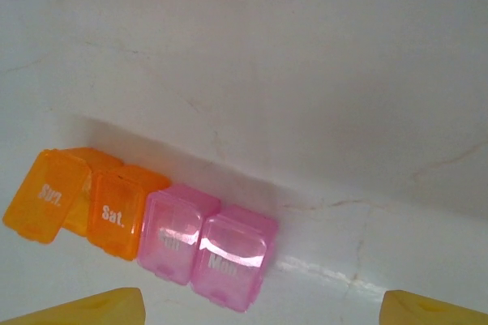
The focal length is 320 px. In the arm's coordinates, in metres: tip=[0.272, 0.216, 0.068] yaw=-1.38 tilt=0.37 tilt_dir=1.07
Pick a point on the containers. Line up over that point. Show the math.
Containers: pixel (162, 222)
Where the gripper would land: (296, 238)
Error right in the picture: about -0.055 m
Error up in the picture: about 0.009 m
Picture right, in the arm's axes = (cos(yaw), sin(yaw)) = (cos(-1.38), sin(-1.38)) = (0.190, -0.982)
Picture up, in the arm's axes = (-sin(yaw), cos(yaw)) = (0.982, 0.190)
Move = error right * picture right + error up * picture up = -0.055 * (0.190, -0.982) + 0.009 * (0.982, 0.190) = (-0.002, 0.056) m
New position = tip + move = (0.272, 0.216) + (-0.002, 0.056) = (0.270, 0.272) m
Length of the move = sqrt((-0.002)^2 + 0.056^2) = 0.056 m
Already lined up (within 0.02 m)? 0.056 >= 0.02, so no
